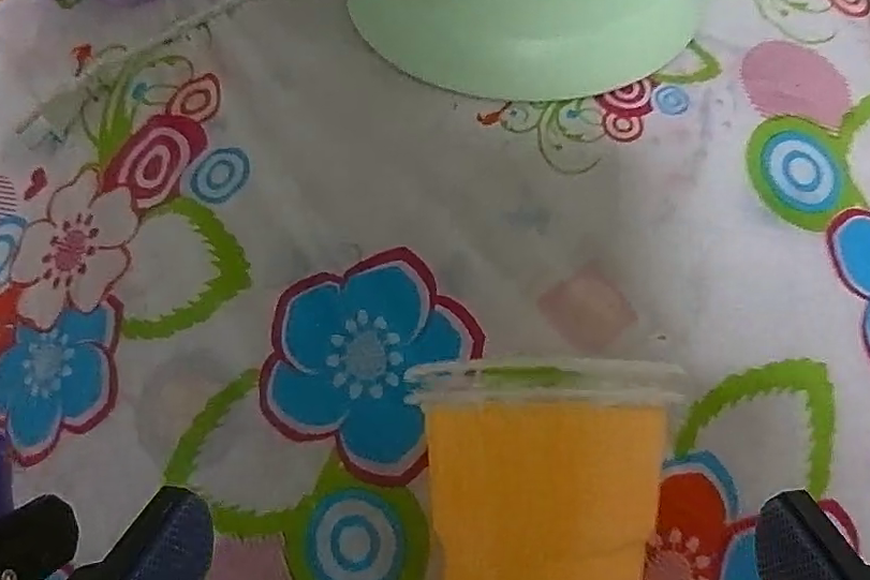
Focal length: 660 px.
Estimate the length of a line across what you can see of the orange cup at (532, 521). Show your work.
Physical size ≈ 5.8 cm
Opposite edges: (432, 521), (654, 521)
Size in the image = 654 - 432 = 222 px
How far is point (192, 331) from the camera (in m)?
0.235
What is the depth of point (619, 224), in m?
0.245
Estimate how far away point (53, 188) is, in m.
0.265
